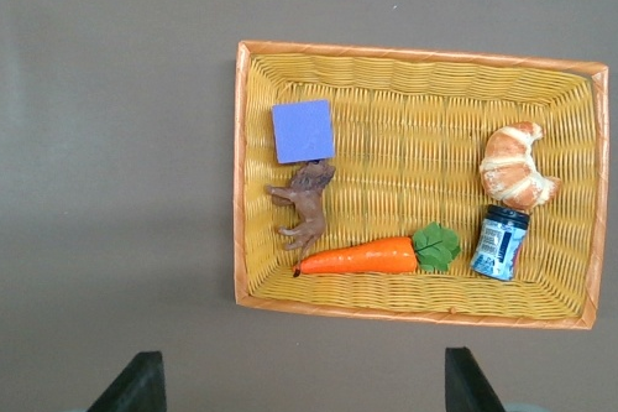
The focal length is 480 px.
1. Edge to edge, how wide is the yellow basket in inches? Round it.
11
